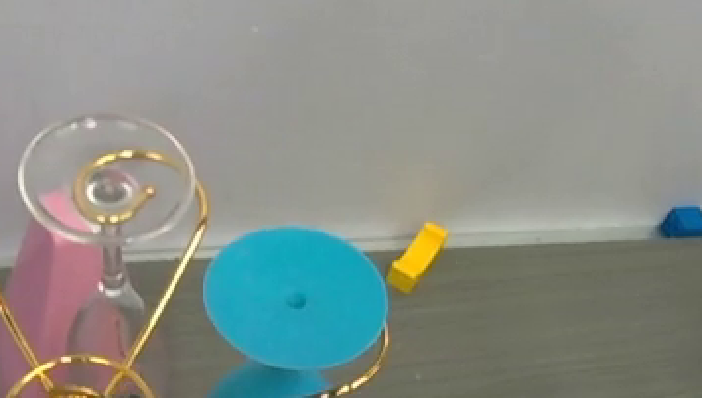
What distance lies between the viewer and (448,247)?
0.869m

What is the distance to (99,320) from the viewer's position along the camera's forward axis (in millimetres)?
423

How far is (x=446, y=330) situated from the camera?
0.795 m

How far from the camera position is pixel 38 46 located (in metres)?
0.617

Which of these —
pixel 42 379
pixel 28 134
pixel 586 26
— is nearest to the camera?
pixel 42 379

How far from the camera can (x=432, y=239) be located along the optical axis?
2.770 feet

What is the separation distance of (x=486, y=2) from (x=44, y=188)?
43.2 cm

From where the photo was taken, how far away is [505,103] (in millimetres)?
776

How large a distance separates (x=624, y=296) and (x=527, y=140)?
0.206m

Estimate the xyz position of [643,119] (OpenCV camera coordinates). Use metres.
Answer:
(0.290, -0.078, 0.841)

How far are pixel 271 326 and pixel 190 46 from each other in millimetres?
360

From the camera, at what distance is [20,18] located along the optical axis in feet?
1.961

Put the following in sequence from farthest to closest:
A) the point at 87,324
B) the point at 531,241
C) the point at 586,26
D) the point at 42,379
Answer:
1. the point at 531,241
2. the point at 586,26
3. the point at 87,324
4. the point at 42,379

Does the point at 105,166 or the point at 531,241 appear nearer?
the point at 105,166

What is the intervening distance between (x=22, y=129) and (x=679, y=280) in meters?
0.673

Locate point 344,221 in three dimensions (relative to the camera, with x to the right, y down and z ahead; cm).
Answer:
(-0.6, 2.3, 83.5)

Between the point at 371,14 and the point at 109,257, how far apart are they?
13.47 inches

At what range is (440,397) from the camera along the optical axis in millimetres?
739

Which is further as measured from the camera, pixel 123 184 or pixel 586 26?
pixel 586 26

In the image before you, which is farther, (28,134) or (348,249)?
(28,134)

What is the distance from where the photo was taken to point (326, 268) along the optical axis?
0.362m

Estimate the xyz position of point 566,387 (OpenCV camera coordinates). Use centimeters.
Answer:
(20.4, 17.7, 78.0)

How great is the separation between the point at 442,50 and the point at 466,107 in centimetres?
7.3
